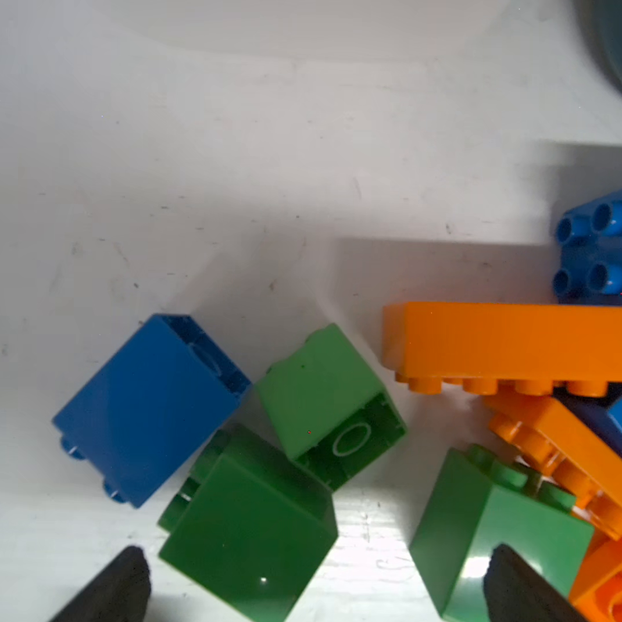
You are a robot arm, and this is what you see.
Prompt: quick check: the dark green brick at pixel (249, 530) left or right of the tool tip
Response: Left, that's it.

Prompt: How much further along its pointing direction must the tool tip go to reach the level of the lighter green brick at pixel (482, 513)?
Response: The lighter green brick at pixel (482, 513): 1.3 centimetres.

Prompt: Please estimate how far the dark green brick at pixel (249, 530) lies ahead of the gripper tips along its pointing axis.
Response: About 1.1 centimetres, forward only.

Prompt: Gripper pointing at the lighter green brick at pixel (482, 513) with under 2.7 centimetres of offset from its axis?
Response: Nope.

